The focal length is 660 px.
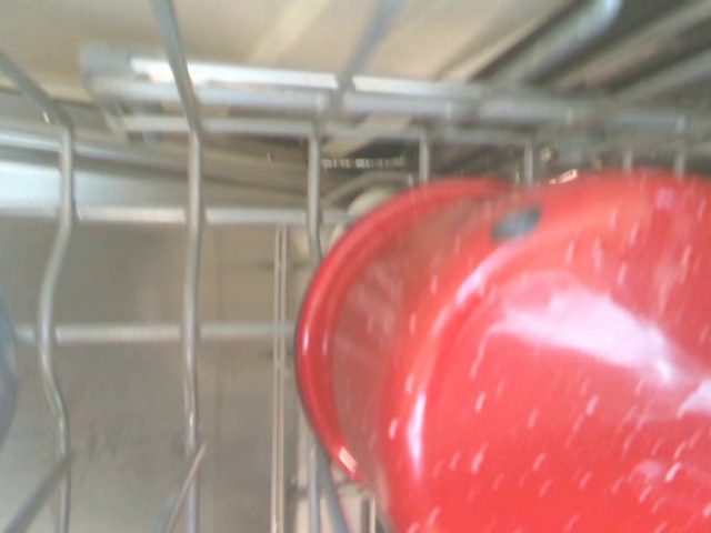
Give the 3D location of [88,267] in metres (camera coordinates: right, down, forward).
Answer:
(-0.170, -0.002, 0.411)

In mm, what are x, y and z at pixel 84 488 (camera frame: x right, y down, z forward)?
(-171, 133, 411)

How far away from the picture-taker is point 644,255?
0.354 feet

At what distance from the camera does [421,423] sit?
4.03 inches

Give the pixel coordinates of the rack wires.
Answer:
(189,279)

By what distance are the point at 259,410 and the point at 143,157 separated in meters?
0.193

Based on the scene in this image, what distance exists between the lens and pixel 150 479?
0.430 m

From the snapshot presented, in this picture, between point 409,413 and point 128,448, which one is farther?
point 128,448

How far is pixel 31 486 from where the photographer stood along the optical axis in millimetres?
388

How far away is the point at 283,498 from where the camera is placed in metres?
0.485

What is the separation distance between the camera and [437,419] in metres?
0.103

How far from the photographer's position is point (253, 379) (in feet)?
1.561

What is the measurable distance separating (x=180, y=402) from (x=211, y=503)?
0.079 metres

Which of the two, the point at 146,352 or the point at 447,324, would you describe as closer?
the point at 447,324

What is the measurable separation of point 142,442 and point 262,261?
0.144m

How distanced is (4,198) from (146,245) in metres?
0.085

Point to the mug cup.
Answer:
(533, 366)

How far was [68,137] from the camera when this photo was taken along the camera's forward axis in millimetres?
186
